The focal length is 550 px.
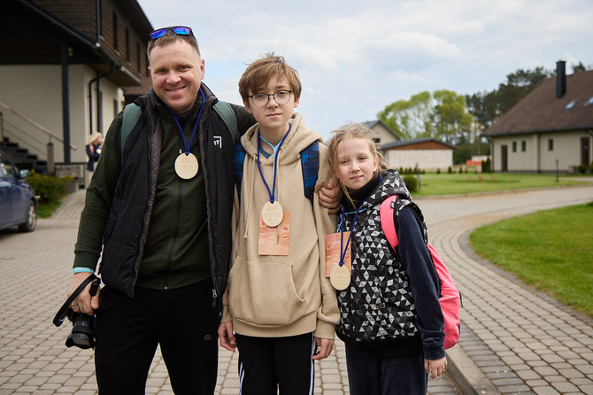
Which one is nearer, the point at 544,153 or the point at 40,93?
the point at 40,93

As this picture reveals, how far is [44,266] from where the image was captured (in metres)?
9.11

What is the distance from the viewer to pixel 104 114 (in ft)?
86.3

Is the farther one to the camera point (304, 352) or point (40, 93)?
point (40, 93)

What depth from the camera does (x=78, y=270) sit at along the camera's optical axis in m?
2.54

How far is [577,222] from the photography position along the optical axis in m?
13.3

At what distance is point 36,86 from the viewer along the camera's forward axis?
2245 cm

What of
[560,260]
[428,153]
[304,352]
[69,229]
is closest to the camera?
[304,352]

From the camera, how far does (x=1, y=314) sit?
20.2ft

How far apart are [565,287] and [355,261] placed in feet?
17.8

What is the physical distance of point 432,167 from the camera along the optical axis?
65.0 m

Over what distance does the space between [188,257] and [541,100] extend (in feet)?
183

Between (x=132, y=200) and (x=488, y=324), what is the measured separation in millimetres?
4231

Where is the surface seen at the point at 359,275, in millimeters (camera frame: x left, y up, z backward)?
(-290, -359, -2525)

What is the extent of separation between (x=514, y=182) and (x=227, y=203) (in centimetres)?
3271

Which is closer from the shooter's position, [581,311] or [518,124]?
[581,311]

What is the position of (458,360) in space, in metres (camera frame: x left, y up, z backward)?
(-1.29, -1.30, -4.40)

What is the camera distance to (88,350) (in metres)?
4.96

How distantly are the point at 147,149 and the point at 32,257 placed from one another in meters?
8.58

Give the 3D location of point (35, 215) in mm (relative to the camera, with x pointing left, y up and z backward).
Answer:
(6440, -448, -13633)

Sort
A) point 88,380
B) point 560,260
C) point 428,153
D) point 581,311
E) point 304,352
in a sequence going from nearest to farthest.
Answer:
point 304,352 < point 88,380 < point 581,311 < point 560,260 < point 428,153

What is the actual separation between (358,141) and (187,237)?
92 cm

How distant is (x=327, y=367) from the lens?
15.3 ft
